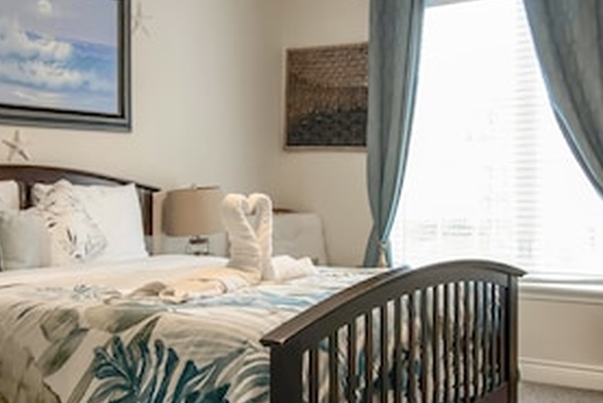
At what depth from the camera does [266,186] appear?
516 cm

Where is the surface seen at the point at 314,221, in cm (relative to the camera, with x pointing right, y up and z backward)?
(9, -13, -484)

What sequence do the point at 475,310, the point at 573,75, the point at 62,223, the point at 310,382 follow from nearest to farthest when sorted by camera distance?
the point at 310,382
the point at 475,310
the point at 62,223
the point at 573,75

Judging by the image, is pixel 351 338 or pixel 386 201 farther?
pixel 386 201

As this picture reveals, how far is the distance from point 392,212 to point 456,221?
1.31 ft

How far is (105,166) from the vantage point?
157 inches

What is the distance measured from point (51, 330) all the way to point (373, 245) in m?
2.85

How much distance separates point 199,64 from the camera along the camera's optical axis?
15.2 feet

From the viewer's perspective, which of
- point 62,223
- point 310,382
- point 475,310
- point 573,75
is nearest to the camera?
point 310,382

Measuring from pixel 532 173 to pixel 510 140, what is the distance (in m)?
0.24

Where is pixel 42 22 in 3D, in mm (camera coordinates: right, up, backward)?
(-1245, 854, -3676)

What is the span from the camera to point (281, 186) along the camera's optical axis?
5.20 meters

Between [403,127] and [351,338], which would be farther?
[403,127]

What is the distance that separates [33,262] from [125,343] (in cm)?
120

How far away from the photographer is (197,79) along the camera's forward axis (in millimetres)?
4600

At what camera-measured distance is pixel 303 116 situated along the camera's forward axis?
5.12m

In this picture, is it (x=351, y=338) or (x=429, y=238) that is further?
(x=429, y=238)

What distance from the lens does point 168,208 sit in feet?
13.0

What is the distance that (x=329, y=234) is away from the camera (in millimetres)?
5003

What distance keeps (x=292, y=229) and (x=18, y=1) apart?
2.03 m

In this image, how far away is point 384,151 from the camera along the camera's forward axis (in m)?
4.71

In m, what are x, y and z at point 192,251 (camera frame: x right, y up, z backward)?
(-0.61, -0.29, -4.20)

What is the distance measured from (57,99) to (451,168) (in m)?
2.33
